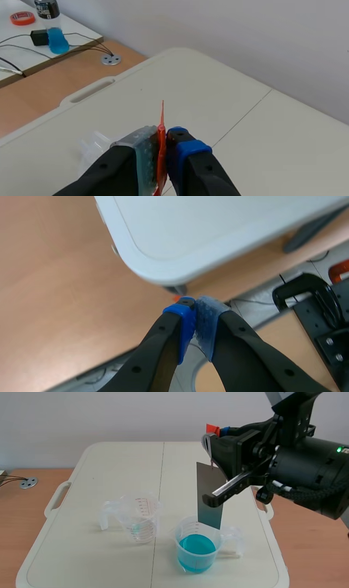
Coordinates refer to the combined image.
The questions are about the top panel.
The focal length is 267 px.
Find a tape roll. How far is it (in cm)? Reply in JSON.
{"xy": [24, 19], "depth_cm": 113.3}
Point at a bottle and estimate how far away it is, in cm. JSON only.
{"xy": [46, 2], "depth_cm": 86.3}
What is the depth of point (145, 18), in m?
0.909
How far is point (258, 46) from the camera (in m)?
0.694
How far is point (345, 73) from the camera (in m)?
0.591
